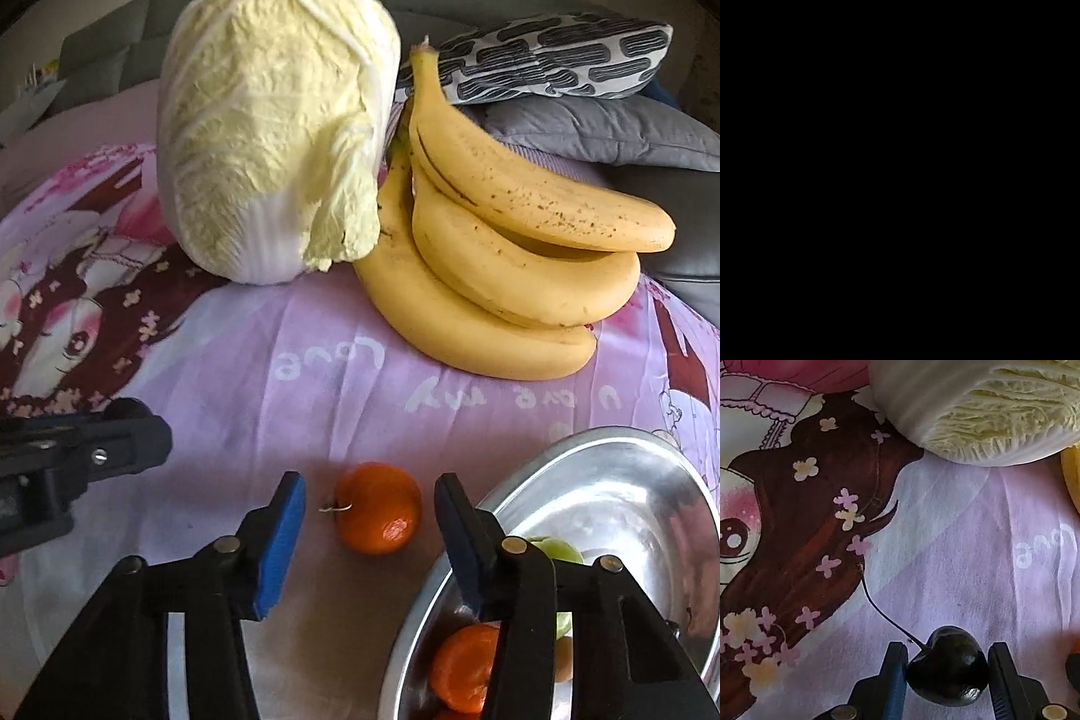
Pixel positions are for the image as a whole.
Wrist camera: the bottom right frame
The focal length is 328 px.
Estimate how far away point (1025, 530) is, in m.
0.182
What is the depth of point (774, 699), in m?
0.117
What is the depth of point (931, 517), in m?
0.163
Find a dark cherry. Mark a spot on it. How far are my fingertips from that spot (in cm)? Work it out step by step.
Where the fingertips would meet: pixel (943, 654), depth ≈ 13.1 cm
Dark cherry: pixel (946, 674), depth ≈ 10.8 cm
Forward = object depth − fingertip depth = 10.8 − 13.1 = -2.3 cm
Right of the fingertips ≈ 0.1 cm
Down from the fingertips ≈ 0.2 cm
Distance = √(forward² + right² + down²) = √((-2.3)² + 0.1² + 0.2²) = 2.3 cm
